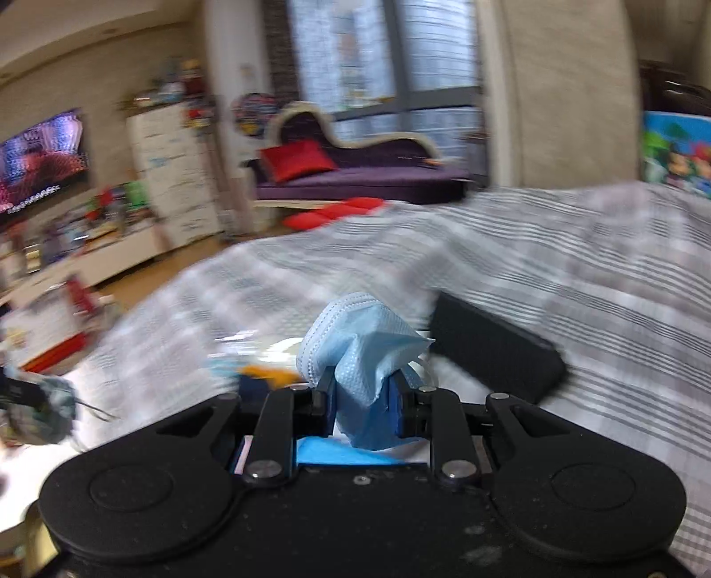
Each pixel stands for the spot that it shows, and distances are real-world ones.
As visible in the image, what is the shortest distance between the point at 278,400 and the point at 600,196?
0.725 metres

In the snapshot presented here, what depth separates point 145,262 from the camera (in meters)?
2.304

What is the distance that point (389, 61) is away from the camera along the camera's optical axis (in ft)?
5.947

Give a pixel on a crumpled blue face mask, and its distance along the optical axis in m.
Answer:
[360, 351], 0.126 m

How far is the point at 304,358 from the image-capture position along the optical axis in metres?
0.131

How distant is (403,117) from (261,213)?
47.62 inches

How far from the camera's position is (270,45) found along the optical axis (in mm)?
2116

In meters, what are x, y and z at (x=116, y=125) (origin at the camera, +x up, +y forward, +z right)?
(1.468, 2.009, -2.170)

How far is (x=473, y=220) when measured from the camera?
0.562 metres

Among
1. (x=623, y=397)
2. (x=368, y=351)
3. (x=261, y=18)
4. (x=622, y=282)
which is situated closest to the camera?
(x=368, y=351)

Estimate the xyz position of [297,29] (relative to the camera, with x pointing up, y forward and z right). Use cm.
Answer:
(218.6, 207.1, -55.2)

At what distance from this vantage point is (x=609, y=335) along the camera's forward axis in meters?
0.305

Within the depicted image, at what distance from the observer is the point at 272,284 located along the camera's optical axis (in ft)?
1.714

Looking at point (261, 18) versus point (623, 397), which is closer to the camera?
point (623, 397)

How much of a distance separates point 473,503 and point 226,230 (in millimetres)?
2647

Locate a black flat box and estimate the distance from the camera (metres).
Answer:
(493, 351), 0.278 metres

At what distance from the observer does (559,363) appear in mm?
242

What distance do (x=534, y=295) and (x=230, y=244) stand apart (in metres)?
2.269

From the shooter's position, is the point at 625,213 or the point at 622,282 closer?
the point at 622,282
